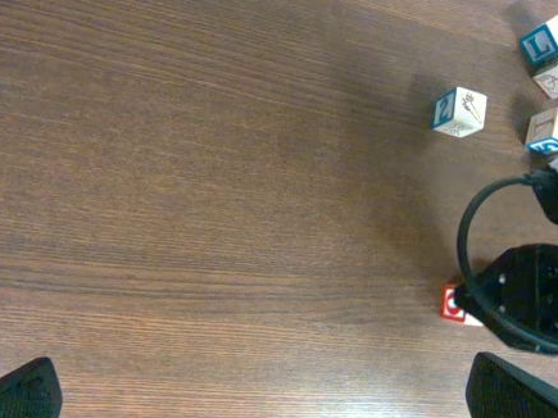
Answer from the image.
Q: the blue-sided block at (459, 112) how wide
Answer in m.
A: about 0.042 m
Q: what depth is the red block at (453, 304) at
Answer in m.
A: about 0.354 m
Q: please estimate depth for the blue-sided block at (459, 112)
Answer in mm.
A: about 347 mm
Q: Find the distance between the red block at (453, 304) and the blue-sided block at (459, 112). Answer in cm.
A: about 16.3 cm
